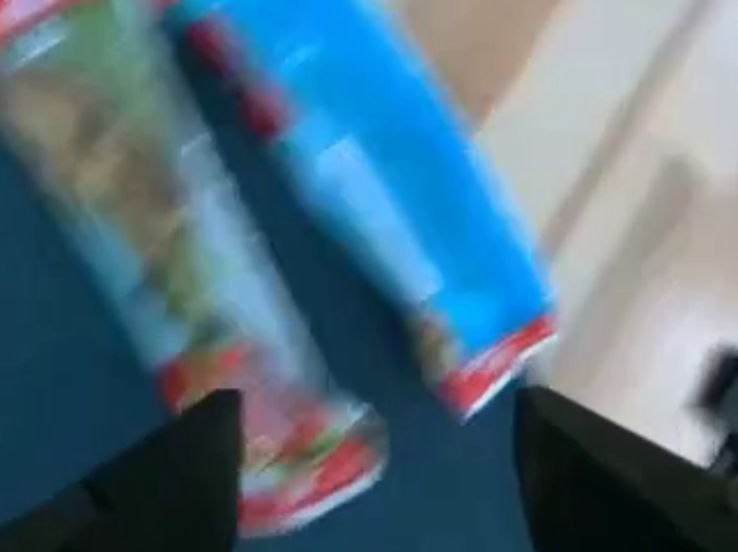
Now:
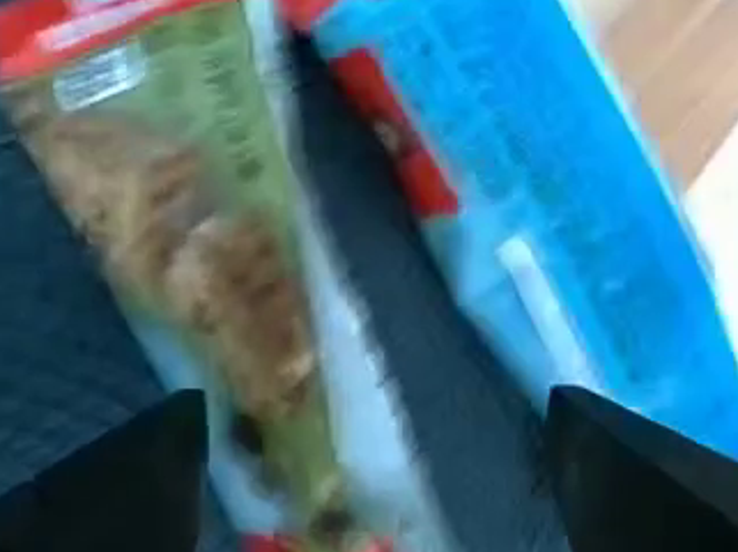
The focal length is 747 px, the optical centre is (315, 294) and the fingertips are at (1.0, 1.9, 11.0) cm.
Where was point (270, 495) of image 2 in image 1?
[174, 321]
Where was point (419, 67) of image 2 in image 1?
[252, 28]
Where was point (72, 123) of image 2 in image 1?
[15, 79]
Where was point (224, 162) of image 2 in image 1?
[123, 99]
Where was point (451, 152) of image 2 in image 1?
[277, 92]
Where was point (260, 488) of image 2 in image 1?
[169, 319]
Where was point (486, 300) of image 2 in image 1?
[318, 199]
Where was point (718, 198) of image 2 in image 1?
[510, 123]
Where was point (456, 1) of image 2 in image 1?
out of view
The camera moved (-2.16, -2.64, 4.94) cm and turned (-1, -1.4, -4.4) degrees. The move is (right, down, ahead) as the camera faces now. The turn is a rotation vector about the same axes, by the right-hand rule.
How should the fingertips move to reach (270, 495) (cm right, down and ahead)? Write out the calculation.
Same point in image 1: (174, 321)
Lens distortion: small
Corrected for the turn = (174, 321) rotated by (1, 1.4, 4.4) degrees = (192, 298)
Shift in y = 298 - 495 = -197 px
Pixels from centre = 298 - 294 = 4 px
Depth = (focal length * move down - pixels from centre * move ahead) / shift = (747 * (-2.64) - 4 * 4.94) / (-197) = (-1972.08 - 19.76) / (-197) = -1991.84 / (-197) = 10.1 cm
Right of the camera = (x - centre x) * depth / focal length = (270 - 315) * 10.1 / 747 = -0.6 cm
Down from the camera = (y - centre y) * depth / focal length = (495 - 294) * 10.1 / 747 = 2.7 cm
From the fingertips = (right, down, depth) - fingertips = (-0.6, 2.7, 10.1) - (1.0, 1.9, 11.0) = (-1.6, 0.8, -0.9) cm
Would closing now pinch that exact spot? yes
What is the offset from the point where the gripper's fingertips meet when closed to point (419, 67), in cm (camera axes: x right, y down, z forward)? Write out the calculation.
Same point in image 1: (252, 28)
Lens distortion: small
Corrected for the turn = (252, 28) rotated by (1, 1.4, 4.4) degrees = (291, 10)
Shift in x = 291 - 419 = -128 px
Pixels from centre = 291 - 315 = -24 px
Depth = (focal length * move right - pixels from centre * move ahead) / shift = (747 * (-2.16) - (-24) * 4.94) / (-128) = (-1613.52 - (-118.56)) / (-128) = -1494.96 / (-128) = 11.7 cm
Right of the camera = (x - centre x) * depth / focal length = (419 - 315) * 11.7 / 747 = 1.6 cm
Down from the camera = (y - centre y) * depth / focal length = (67 - 294) * 11.7 / 747 = -3.6 cm
From the fingertips = (right, down, depth) - fingertips = (1.6, -3.6, 11.7) - (1.0, 1.9, 11.0) = (0.6, -5.5, 0.7) cm
Would closing now pinch that exact spot? no
